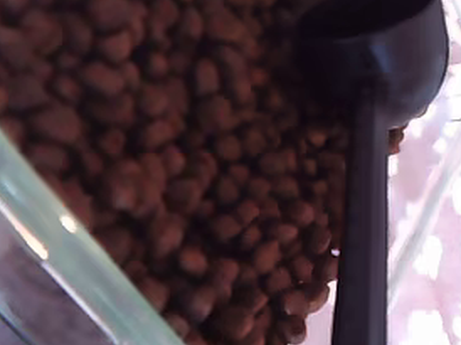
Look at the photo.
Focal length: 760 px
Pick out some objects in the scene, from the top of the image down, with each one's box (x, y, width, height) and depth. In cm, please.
- brown cocoa cereal ball: [27, 106, 55, 39]; 15.0 cm
- brown cocoa cereal ball: [150, 214, 35, 45]; 16.5 cm
- brown cocoa cereal ball: [236, 224, 26, 30]; 18.9 cm
- brown cocoa cereal ball: [251, 241, 30, 33]; 18.8 cm
- brown cocoa cereal ball: [177, 246, 32, 32]; 16.8 cm
- brown cocoa cereal ball: [264, 268, 29, 28]; 19.0 cm
- brown cocoa cereal ball: [138, 276, 32, 37]; 15.9 cm
- brown cocoa cereal ball: [306, 284, 24, 31]; 19.7 cm
- brown cocoa cereal ball: [178, 286, 39, 40]; 16.5 cm
- brown cocoa cereal ball: [278, 289, 30, 27]; 18.9 cm
- brown cocoa cereal ball: [212, 305, 42, 38]; 17.1 cm

